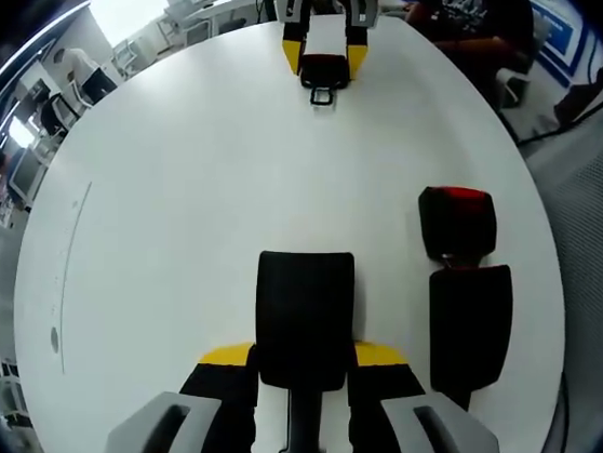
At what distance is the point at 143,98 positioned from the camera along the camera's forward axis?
1.004ft

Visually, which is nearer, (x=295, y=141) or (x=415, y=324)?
(x=415, y=324)

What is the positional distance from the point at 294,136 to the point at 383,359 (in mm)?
179

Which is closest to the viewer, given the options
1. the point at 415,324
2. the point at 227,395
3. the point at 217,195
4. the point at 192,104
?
the point at 227,395

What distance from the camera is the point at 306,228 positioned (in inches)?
6.10

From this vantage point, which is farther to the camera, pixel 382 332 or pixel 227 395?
pixel 382 332

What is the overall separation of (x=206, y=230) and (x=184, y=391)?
0.418ft

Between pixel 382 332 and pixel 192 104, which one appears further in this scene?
pixel 192 104

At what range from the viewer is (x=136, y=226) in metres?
0.181

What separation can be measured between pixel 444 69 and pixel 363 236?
290 mm

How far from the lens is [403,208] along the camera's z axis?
0.151 metres

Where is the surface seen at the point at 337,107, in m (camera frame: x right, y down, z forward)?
(0.035, -0.116, 0.200)

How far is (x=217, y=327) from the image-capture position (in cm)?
13.7

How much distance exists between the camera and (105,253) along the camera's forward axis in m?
0.177

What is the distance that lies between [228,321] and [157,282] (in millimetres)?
74

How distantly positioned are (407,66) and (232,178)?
26.7 cm

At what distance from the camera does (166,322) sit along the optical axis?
0.142 meters

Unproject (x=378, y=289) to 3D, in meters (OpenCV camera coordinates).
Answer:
(0.048, 0.039, 0.133)

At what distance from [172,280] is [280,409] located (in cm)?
12.2

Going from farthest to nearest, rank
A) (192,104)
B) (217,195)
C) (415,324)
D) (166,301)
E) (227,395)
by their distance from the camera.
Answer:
1. (192,104)
2. (217,195)
3. (166,301)
4. (415,324)
5. (227,395)

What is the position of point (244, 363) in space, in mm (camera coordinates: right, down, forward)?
(-23, 56, 79)

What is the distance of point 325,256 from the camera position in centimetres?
11.0

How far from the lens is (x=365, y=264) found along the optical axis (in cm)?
14.0
